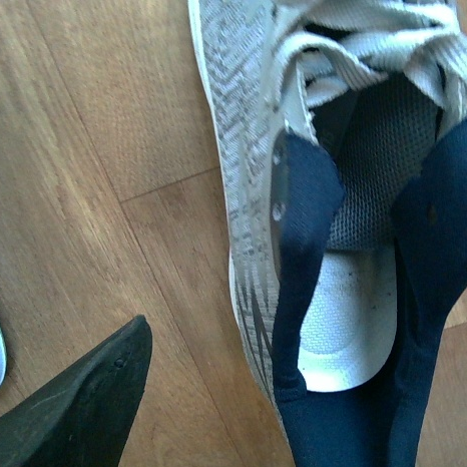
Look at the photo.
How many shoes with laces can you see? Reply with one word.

One

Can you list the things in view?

I can see a lace-up sneaker, a wood-look floor, a dark gripper finger and part of a whitish curved object at the left edge.

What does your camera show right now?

A pale, patterned lace-up sneaker with dark blue lining sits on a wood-look floor, with a dark gripper finger at the lower left.

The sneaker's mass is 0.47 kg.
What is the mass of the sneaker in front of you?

The sneaker has a mass of 0.47 kg.

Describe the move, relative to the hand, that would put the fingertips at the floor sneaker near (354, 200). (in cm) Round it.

right: 2 cm; up: 1 cm; forward: 6 cm

